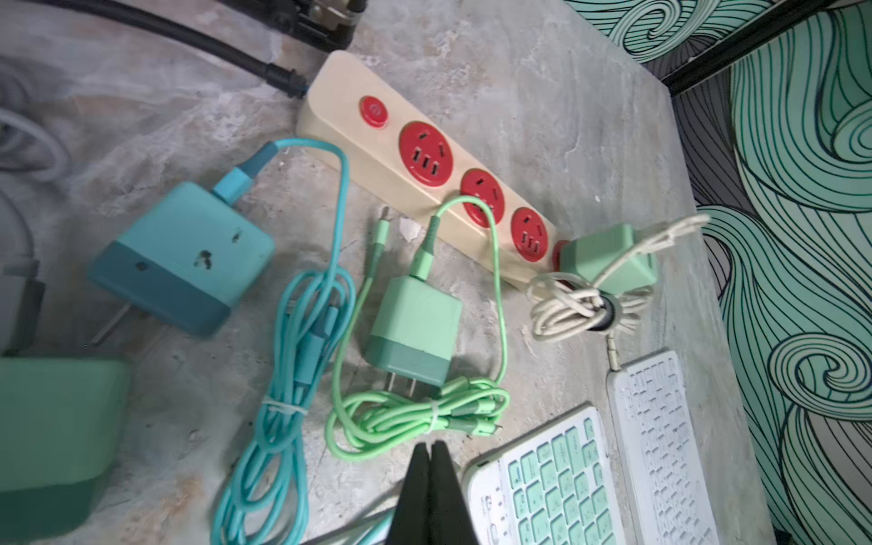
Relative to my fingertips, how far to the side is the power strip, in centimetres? 1.1 centimetres to the left
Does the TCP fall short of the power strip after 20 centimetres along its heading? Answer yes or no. No
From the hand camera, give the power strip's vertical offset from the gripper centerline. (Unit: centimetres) 6.5 centimetres up
